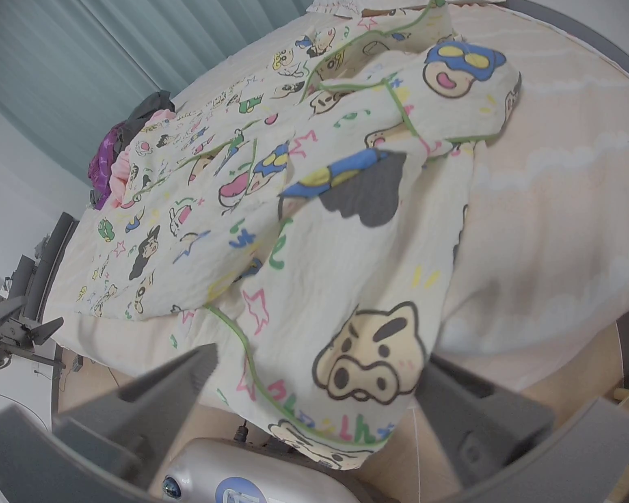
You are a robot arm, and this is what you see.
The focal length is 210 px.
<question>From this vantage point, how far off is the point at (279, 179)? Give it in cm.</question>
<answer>Estimated at 11.8 cm.</answer>
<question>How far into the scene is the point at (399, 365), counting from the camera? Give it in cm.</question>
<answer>Roughly 7.2 cm from the viewpoint.</answer>
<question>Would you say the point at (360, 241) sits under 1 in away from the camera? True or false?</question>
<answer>False</answer>
